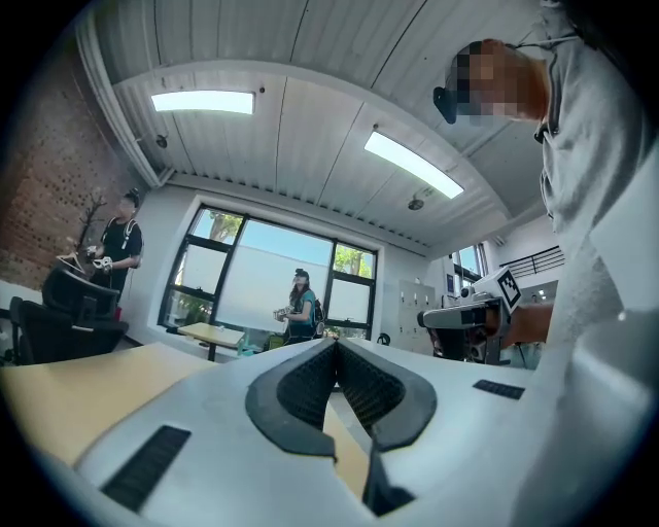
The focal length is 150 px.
Point (311,303) has a depth from the camera of 170cm.
Between point (250,272) and point (379,277), the one closer to the camera is point (250,272).
The camera is separated from point (273,223) by 266cm.
Point (350,296) is at a depth of 279cm.
From where the picture was taken, point (322,212) is about 259cm away.
